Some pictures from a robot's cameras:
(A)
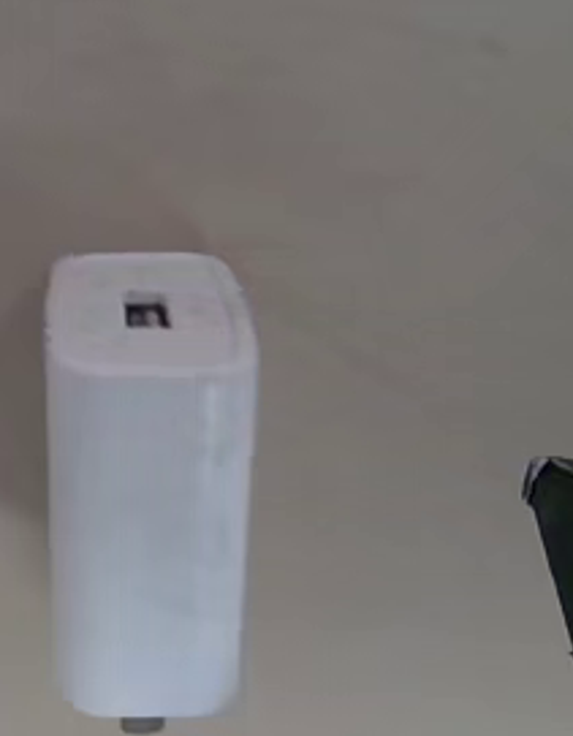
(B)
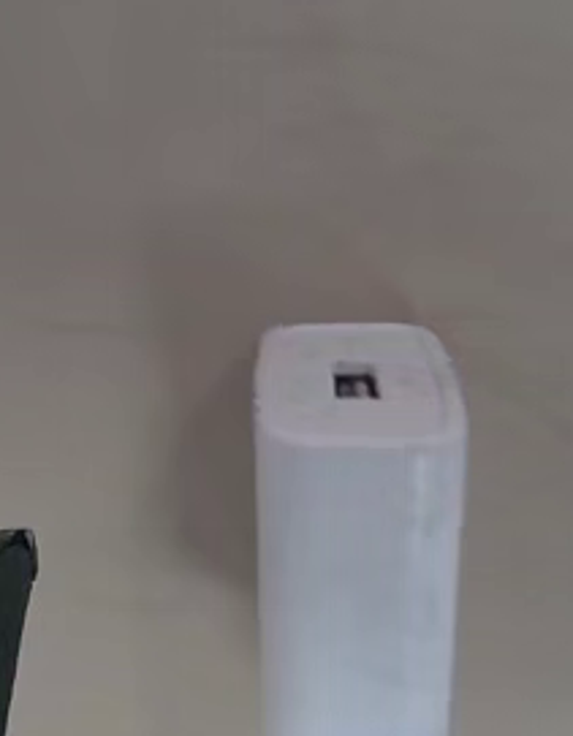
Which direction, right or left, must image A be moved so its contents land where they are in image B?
right
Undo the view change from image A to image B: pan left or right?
right
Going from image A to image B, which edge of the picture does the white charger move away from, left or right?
left
